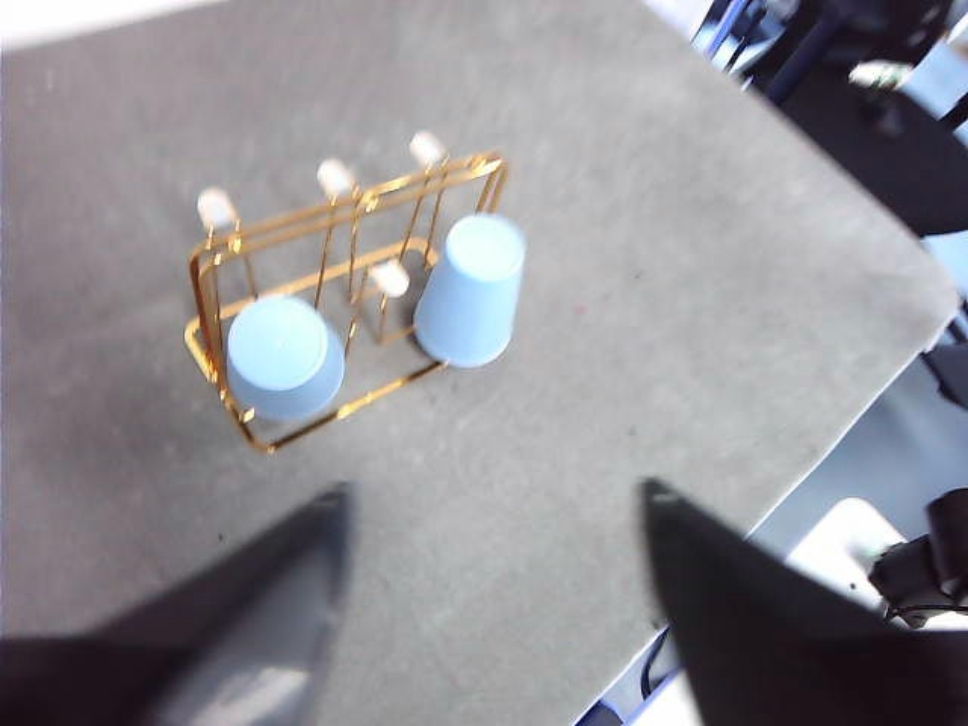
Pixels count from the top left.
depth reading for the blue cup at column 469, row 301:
495 millimeters.
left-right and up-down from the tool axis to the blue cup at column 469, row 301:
19 millimeters to the left, then 59 millimeters down.
